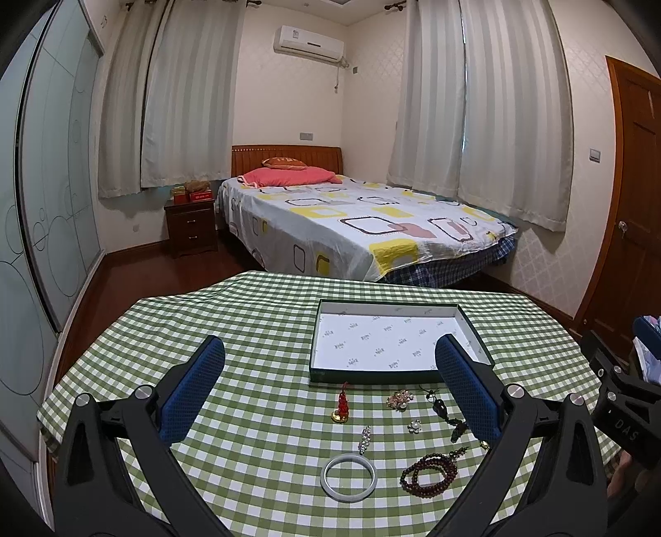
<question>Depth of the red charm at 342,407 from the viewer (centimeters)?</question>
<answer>Maybe 32.7 centimeters.</answer>
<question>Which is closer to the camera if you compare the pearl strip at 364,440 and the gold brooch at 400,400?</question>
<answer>That's the pearl strip.</answer>
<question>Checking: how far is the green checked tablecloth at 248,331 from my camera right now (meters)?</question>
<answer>0.489 meters from the camera.</answer>
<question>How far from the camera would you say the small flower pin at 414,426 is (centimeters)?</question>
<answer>About 29.6 centimeters.</answer>
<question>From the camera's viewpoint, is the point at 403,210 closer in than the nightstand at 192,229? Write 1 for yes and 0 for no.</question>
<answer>1</answer>
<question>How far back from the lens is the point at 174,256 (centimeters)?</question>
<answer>Looks like 195.7 centimeters.</answer>
